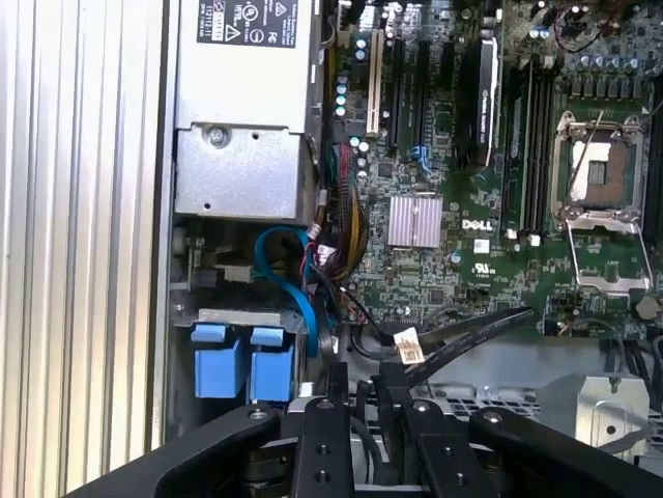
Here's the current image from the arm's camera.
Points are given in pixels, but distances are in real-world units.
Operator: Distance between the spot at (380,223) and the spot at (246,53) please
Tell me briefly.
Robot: ~18.5 cm
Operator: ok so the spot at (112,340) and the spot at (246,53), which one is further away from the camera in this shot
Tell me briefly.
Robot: Probably the spot at (112,340).
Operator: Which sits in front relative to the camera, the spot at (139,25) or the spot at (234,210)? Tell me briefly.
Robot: Pretty sure it's the spot at (234,210).
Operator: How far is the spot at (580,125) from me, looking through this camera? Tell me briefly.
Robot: About 33.9 cm from the camera.
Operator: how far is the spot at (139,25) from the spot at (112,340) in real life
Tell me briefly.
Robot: Somewhere around 28.9 cm.
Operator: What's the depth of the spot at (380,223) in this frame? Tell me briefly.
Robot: It's 34.9 cm away.
